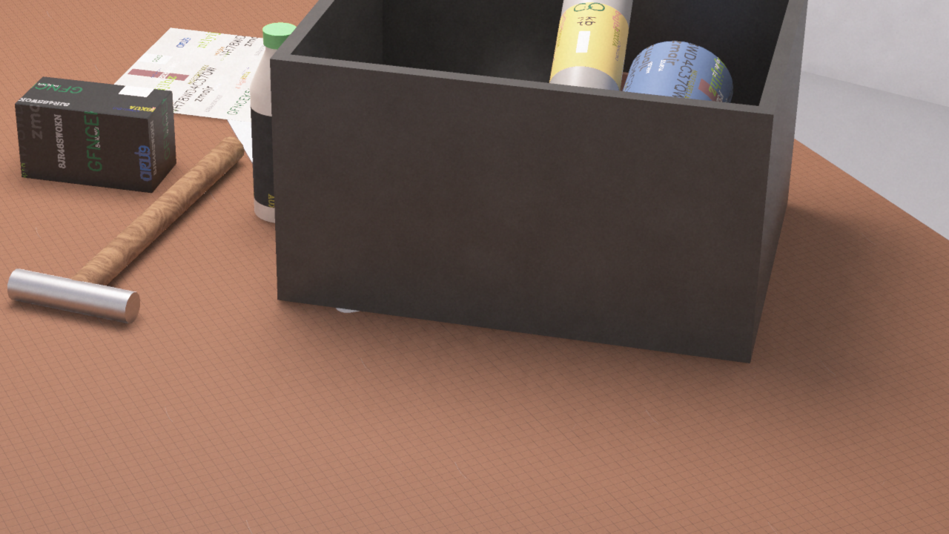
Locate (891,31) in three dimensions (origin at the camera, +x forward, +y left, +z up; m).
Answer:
(4.466, -0.896, 0.506)

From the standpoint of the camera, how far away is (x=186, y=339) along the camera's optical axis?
1701 millimetres

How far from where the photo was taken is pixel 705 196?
1619mm

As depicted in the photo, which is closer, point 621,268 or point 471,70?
point 621,268

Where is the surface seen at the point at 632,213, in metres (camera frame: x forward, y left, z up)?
(1.641, -0.125, 0.042)

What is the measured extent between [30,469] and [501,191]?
0.426m

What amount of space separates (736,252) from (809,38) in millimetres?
3033

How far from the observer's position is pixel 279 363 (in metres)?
1.671

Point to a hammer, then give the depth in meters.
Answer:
[124, 248], 1.789 meters

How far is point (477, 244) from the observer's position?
5.534 feet

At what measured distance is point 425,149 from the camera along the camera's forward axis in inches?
65.24

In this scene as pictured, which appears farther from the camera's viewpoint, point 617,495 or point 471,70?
point 471,70

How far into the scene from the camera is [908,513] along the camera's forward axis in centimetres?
150.3

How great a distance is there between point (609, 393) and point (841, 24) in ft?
9.950

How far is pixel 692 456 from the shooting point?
1563mm

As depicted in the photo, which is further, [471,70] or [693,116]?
[471,70]

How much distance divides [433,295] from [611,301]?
0.149 meters

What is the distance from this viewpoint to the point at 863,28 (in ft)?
14.763
